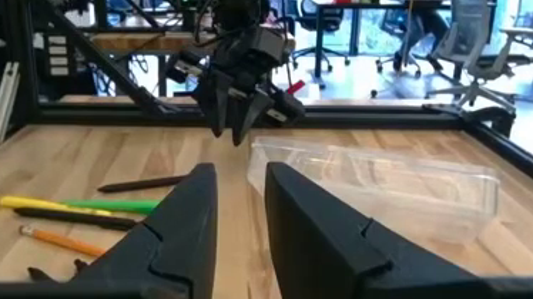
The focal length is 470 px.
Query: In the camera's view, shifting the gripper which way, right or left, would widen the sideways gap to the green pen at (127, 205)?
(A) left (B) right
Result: B
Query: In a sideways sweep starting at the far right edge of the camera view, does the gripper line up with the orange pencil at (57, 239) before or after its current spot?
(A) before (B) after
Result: B
